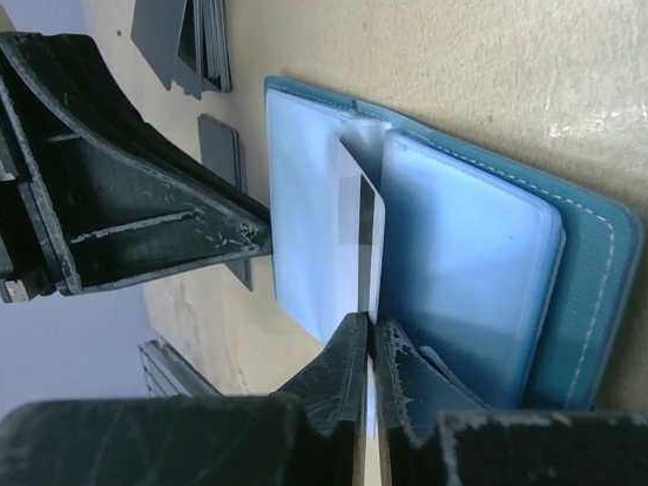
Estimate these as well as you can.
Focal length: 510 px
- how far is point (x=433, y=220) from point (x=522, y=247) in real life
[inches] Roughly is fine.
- Approximately 1 inch
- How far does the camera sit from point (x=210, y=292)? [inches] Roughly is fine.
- Approximately 15 inches
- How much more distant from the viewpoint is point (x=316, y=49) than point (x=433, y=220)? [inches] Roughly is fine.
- Approximately 2 inches
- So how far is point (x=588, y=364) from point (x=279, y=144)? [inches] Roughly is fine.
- Approximately 5 inches
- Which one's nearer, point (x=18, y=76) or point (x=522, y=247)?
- Point (x=522, y=247)
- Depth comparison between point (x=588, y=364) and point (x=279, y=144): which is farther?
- Point (x=279, y=144)
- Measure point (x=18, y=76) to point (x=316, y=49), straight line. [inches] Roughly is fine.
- Approximately 4 inches
